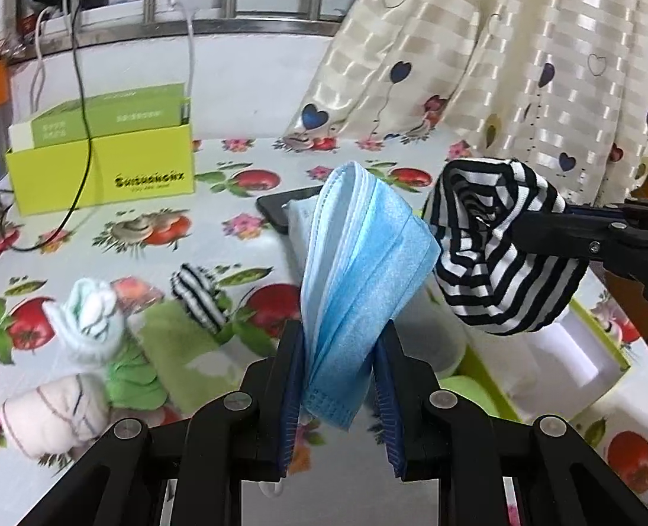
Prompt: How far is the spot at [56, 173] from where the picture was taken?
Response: The estimated depth of the spot at [56, 173] from the camera is 36.4 cm.

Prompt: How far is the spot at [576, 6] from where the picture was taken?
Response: The estimated depth of the spot at [576, 6] from the camera is 48.9 cm.

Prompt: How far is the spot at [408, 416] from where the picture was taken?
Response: The estimated depth of the spot at [408, 416] from the camera is 7.7 cm.

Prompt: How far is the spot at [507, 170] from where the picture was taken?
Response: The estimated depth of the spot at [507, 170] from the camera is 13.8 cm.

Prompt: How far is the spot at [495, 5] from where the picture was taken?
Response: The estimated depth of the spot at [495, 5] from the camera is 46.3 cm.

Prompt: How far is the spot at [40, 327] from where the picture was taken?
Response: The estimated depth of the spot at [40, 327] from the camera is 25.6 cm.

